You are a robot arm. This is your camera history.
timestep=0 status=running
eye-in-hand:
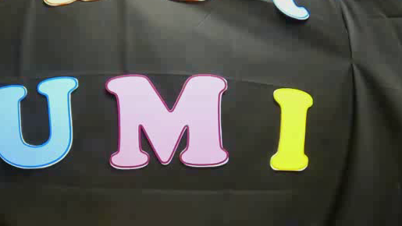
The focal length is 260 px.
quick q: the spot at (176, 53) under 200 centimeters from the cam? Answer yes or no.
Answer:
Yes.
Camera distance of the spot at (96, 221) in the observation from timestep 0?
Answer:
69.3 centimeters.
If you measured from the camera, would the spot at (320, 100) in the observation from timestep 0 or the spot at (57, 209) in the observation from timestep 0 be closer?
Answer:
The spot at (57, 209) in the observation from timestep 0.
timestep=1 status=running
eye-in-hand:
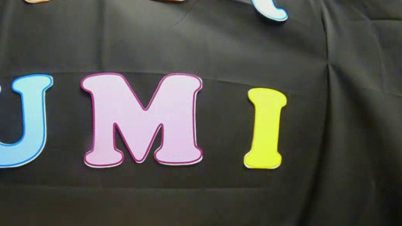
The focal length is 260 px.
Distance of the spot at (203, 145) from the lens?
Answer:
80.1 centimeters.
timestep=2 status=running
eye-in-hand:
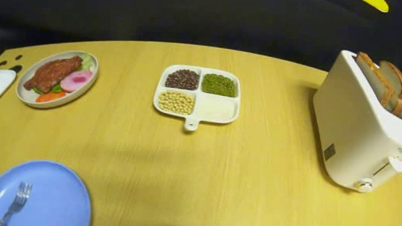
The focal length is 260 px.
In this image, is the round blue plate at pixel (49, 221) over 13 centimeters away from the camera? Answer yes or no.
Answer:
Yes.
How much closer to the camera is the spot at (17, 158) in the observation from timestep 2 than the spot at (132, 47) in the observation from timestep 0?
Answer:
40.7 centimeters.
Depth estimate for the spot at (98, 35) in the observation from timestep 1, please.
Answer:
75.5 centimeters.
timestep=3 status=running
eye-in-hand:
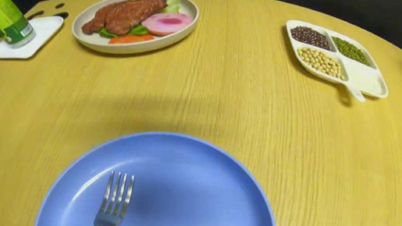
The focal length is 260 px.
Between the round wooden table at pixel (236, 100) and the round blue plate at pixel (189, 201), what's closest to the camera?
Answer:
The round blue plate.
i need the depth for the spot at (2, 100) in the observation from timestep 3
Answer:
31.0 centimeters.
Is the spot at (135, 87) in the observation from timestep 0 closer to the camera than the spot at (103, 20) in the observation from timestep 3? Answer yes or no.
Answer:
No.
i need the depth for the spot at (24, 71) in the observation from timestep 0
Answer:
70.4 centimeters.
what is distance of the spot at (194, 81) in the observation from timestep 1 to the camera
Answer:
81.3 centimeters.
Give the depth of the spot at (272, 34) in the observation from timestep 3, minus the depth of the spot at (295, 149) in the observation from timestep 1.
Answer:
-50.5 centimeters.
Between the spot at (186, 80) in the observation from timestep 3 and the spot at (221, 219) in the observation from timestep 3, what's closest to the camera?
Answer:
The spot at (221, 219) in the observation from timestep 3.
